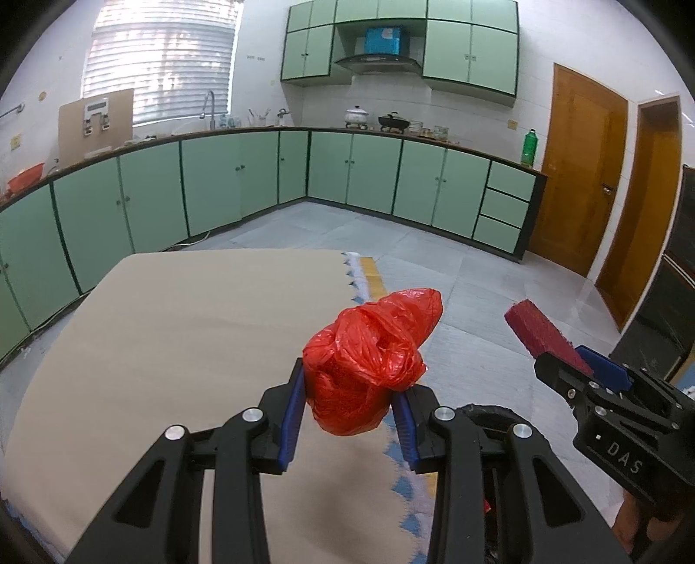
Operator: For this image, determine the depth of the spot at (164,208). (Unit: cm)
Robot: Approximately 129.2 cm.
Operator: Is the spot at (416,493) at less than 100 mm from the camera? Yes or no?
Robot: No.
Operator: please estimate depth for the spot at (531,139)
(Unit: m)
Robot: Approximately 1.438 m.
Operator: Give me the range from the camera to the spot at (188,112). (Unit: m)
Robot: Approximately 1.468 m.
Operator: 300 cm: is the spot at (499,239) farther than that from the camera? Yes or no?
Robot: No.
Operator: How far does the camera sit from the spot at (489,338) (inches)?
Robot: Approximately 42.5 in.
